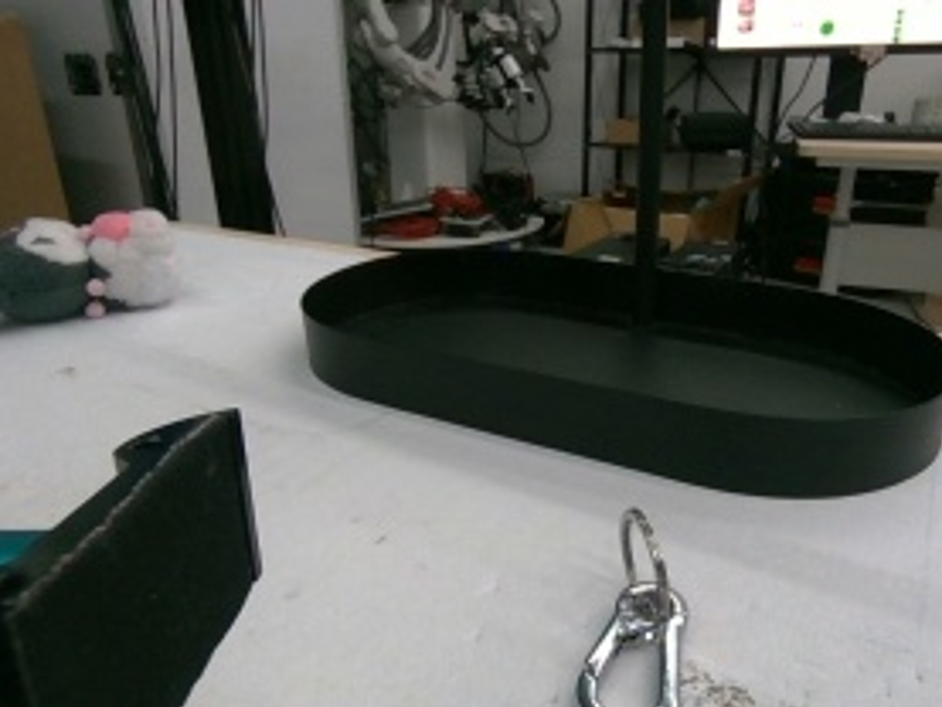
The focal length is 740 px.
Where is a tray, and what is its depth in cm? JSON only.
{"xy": [770, 392], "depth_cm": 32.4}
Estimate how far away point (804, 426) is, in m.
0.23
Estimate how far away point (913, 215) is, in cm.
205.0
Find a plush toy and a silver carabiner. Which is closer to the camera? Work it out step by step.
Plush toy: at (49, 270), depth ≈ 39.9 cm
Silver carabiner: at (651, 613), depth ≈ 19.5 cm
Depths: 19.5 < 39.9
Closer to the camera: silver carabiner
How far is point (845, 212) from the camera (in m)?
1.67
